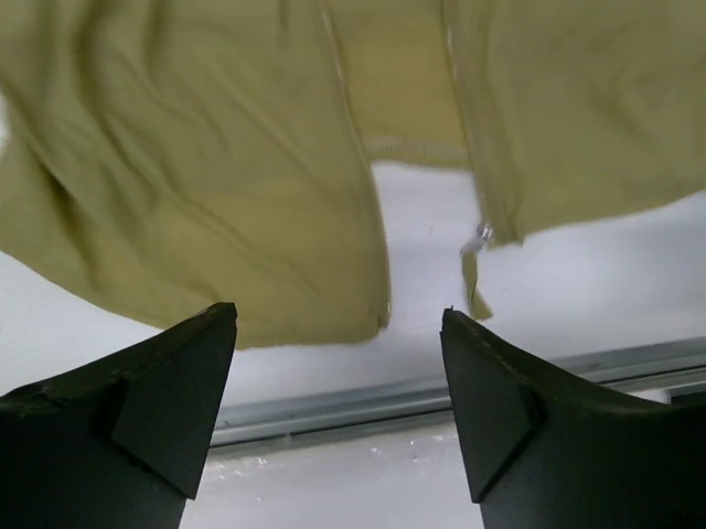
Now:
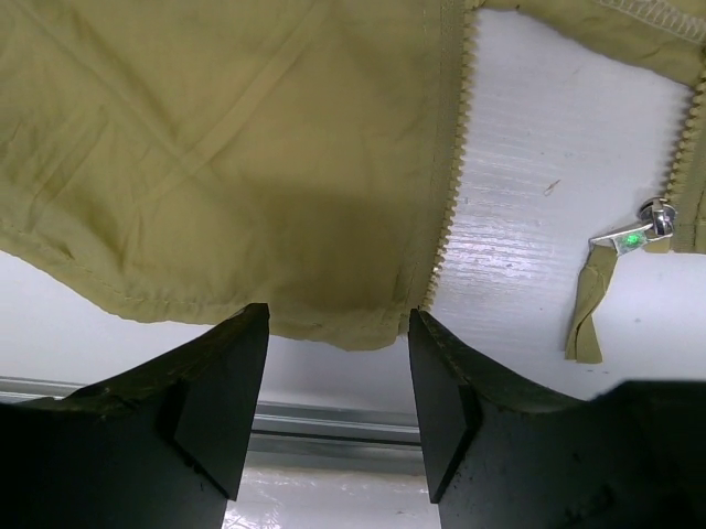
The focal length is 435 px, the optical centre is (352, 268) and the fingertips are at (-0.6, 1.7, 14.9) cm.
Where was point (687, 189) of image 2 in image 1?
[490, 214]
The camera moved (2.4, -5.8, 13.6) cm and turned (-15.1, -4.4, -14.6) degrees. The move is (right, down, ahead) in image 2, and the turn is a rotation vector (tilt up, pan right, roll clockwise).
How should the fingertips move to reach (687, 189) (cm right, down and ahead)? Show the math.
Match in image 1: (490, 214)
Lens distortion: small
With the camera's turn undone = (490, 214) rotated by (15.1, 4.4, 14.6) degrees = (563, 134)
Disparity in x = 563 - 687 = -124 px
Pixels from centre = 563 - 352 = 211 px
Depth = (focal length * move right - pixels from centre * move ahead) / disparity = (435 * 2.4 - 211 * 13.6) / (-124) = (1044 - 2869.6) / (-124) = -1825.6 / (-124) = 14.7 cm
Right of the camera ~ 11.5 cm
Down from the camera ~ -2.7 cm
Offset = (right, down, depth) - fingertips = (11.5, -2.7, 14.7) - (-0.6, 1.7, 14.9) = (12.1, -4.4, -0.2) cm
Would closing now pinch that exact spot? no
